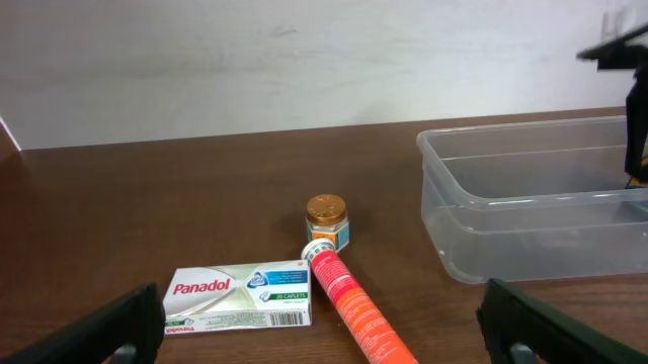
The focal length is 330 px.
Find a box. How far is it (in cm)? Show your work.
Pixel: (244, 296)
Edge pixels: (235, 265), (239, 327)
Apparent span = √((239 - 235)² + (327 - 265)²) = 62 px
Real span ≈ 5.3 cm
Distance = focal length · real span / apparent span = 330 · 5.3 / 62 = 28.2 cm
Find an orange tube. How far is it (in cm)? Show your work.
Pixel: (347, 292)
Edge pixels: (342, 317), (369, 298)
Apparent span = √((369 - 342)² + (317 - 298)²) = 33 px
Real span ≈ 2.5 cm
Distance = focal length · real span / apparent span = 330 · 2.5 / 33 = 25.0 cm
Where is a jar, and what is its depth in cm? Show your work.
Pixel: (327, 218)
Edge pixels: (306, 222), (348, 222)
Apparent span = 348 - 306 = 42 px
Real span ≈ 4.2 cm
Distance = focal length · real span / apparent span = 330 · 4.2 / 42 = 33.0 cm
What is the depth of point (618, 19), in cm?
54.7
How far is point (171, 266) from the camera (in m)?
0.339
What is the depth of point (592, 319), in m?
0.258
